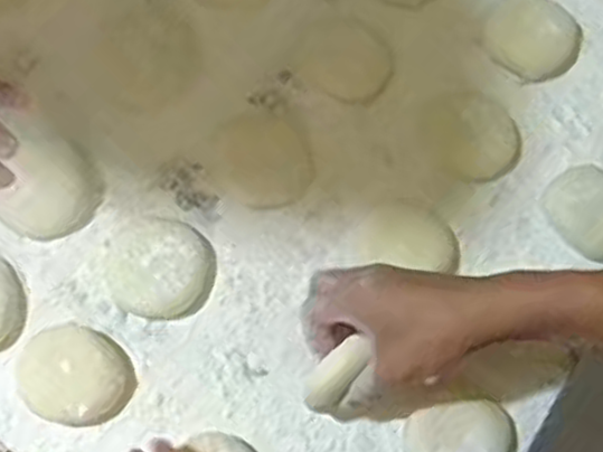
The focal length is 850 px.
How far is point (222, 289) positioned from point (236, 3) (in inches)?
8.50

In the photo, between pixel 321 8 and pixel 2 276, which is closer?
pixel 2 276

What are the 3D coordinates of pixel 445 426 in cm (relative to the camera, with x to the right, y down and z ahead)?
(9.1, 12.6, 52.9)

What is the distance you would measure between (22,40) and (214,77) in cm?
13.9

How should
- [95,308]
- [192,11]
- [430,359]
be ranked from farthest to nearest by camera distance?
[192,11]
[95,308]
[430,359]

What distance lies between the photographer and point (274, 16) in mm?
633

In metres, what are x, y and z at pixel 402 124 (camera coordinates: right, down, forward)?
(0.073, -0.073, 0.609)

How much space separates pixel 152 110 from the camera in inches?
24.04

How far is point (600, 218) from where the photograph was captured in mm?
574

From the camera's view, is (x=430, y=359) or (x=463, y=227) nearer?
(x=430, y=359)

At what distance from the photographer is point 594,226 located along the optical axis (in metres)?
0.572

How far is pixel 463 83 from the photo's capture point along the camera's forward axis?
612 mm

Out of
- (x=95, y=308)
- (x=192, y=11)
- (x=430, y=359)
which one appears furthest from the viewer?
(x=192, y=11)

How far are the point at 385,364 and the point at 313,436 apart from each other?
10.2cm

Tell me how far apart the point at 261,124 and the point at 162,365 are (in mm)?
182

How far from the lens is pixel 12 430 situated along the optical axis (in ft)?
1.807

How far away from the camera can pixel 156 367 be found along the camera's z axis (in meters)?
0.562

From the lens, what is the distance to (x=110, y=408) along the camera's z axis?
21.26 inches

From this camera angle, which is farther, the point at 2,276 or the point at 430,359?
the point at 2,276

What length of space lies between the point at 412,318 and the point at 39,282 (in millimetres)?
261

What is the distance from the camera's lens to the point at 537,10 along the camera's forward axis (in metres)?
0.614

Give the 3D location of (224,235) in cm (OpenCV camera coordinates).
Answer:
(-5.3, 0.7, 58.5)

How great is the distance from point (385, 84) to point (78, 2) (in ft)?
0.762
